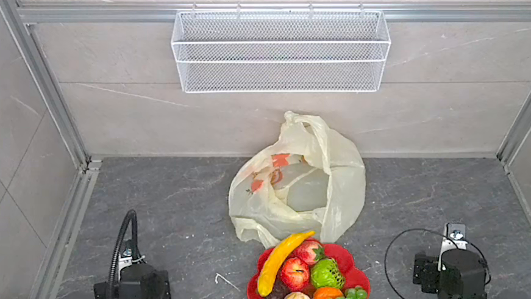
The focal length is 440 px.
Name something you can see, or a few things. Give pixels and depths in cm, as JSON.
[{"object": "red flower-shaped plastic bowl", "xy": [313, 291], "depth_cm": 93.6}, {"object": "red fake apple", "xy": [295, 274], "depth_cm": 92.8}, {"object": "cream plastic bag orange print", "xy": [310, 180], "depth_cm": 117.2}, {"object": "yellow fake banana", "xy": [267, 276], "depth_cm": 89.2}, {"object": "red fake strawberry", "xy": [311, 251], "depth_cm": 94.6}, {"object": "green fake fruit", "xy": [326, 273], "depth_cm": 92.6}]
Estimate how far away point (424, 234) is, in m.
1.070
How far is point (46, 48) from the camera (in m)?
1.005
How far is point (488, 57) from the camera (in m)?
1.030
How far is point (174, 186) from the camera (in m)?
1.166
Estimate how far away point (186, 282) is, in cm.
98.5
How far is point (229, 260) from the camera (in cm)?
102.1
